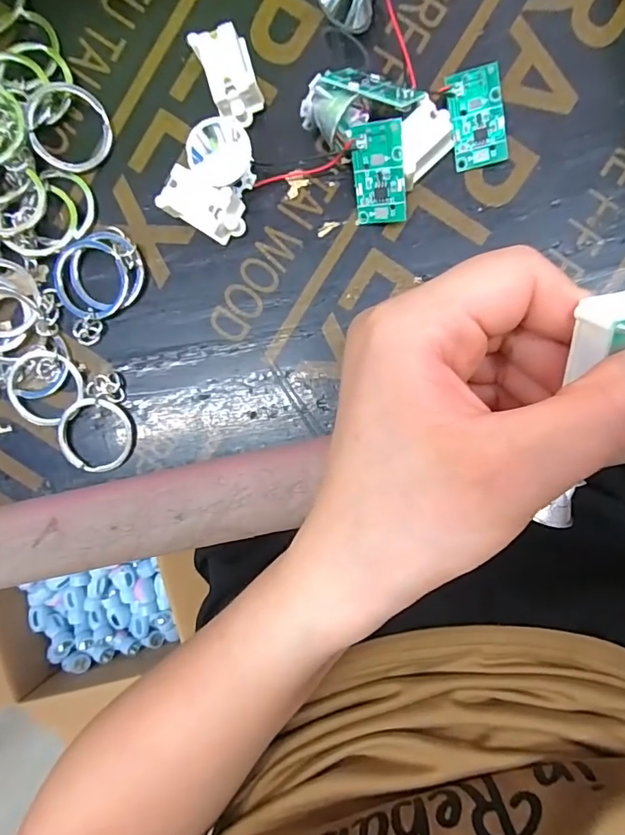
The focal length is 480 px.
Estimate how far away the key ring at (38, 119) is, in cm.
18.5
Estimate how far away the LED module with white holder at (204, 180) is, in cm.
17.7
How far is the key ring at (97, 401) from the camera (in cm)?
19.3
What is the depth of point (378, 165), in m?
0.175
